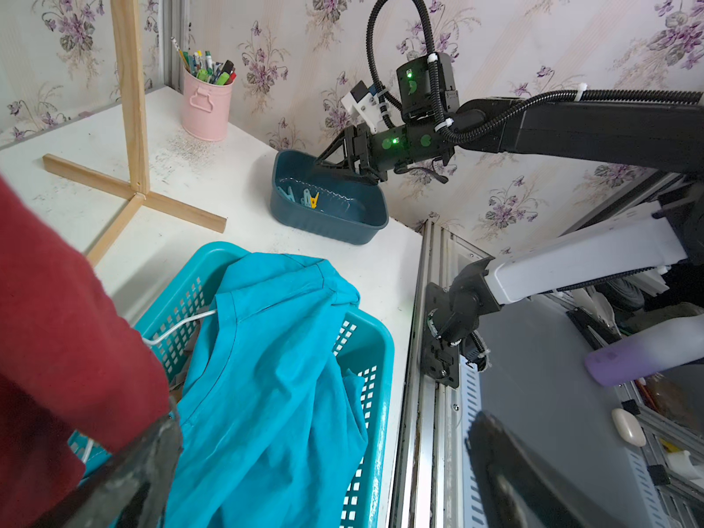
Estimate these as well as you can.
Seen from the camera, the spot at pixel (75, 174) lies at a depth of 16.3 inches.
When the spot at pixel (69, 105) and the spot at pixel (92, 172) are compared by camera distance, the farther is the spot at pixel (69, 105).
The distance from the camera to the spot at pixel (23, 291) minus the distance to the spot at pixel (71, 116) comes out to -17.8 inches.
